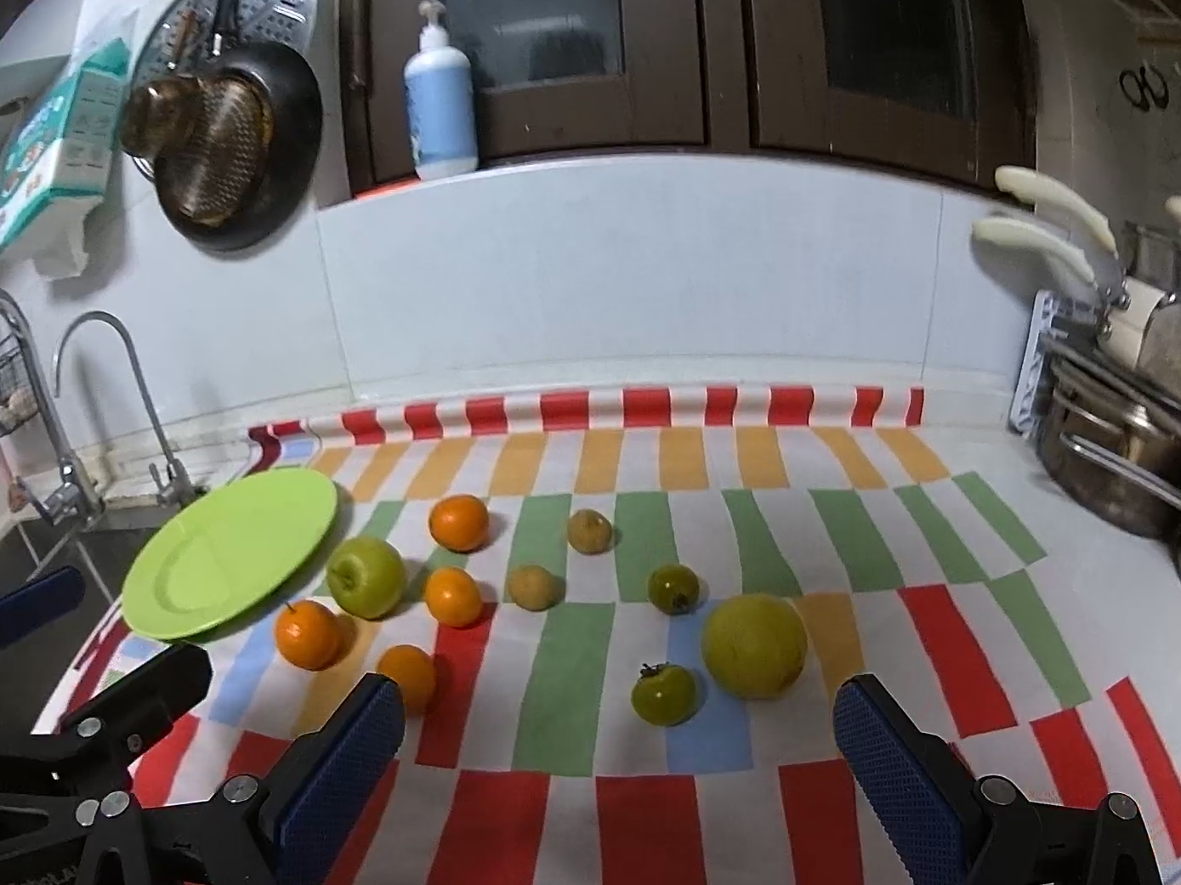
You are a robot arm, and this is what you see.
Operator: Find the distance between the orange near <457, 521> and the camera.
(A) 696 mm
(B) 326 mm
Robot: (B)
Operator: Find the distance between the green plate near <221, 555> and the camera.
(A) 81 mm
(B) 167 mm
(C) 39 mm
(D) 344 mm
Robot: (D)
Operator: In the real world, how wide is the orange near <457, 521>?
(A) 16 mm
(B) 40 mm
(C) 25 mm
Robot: (B)
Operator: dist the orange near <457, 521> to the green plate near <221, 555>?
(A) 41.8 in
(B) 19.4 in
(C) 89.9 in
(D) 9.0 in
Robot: (D)
